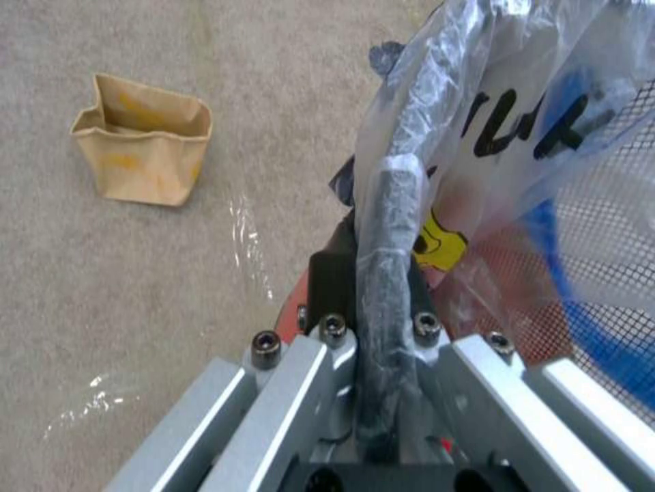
[INFO] the brown paper bag near 141,141 z-depth: 0.458 m.
[INFO] point 91,96 depth: 0.517 m.
[INFO] camera-to-point 566,264 distance: 0.203 m.
[INFO] d(the brown paper bag near 141,141, point 91,96): 0.144 m.
[INFO] viewer distance to point 287,385: 0.077 m.
[INFO] point 499,393 camera depth: 0.071 m.
[INFO] point 621,59 camera range: 0.134 m.
